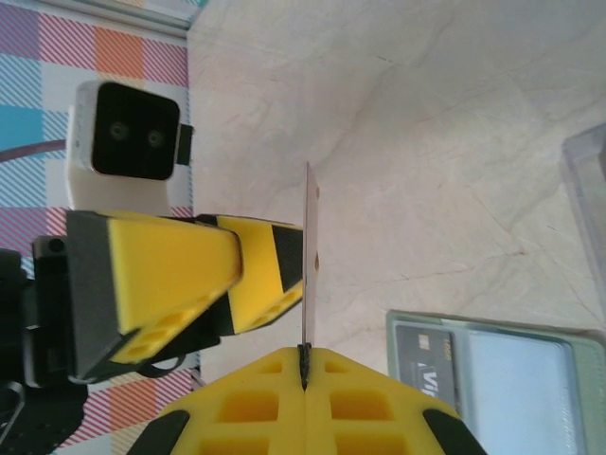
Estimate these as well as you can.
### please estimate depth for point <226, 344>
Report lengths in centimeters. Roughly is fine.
Roughly 64 centimeters.

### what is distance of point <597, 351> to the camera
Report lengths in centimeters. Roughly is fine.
Roughly 20 centimeters.

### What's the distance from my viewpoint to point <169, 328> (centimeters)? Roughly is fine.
Roughly 12 centimeters.

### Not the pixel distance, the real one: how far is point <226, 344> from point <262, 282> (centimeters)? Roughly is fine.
Roughly 52 centimeters.

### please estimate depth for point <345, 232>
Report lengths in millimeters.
Roughly 375 millimeters.

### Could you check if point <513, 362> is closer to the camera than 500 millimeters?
Yes.

